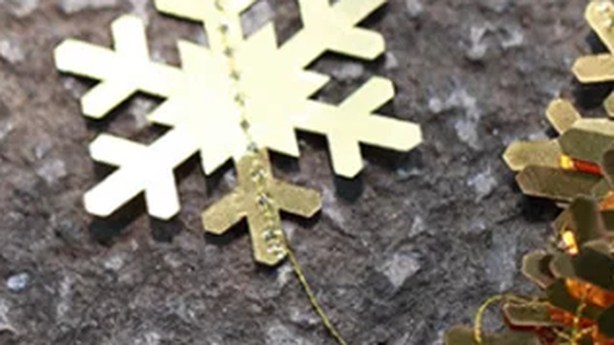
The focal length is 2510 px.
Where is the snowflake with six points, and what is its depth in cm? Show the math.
Position in the image: (239, 97)
Edge pixels: (95, 140), (382, 51)
Span in pixels = √((382 − 95)² + (140 − 51)²) = 300 px
True span ≈ 4.1 cm
Depth = focal length × true span ÷ span in pixels = 2510 × 4.1 ÷ 300 = 34.3 cm
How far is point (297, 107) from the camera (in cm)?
34.1
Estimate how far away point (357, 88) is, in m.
0.345
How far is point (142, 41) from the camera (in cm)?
35.0
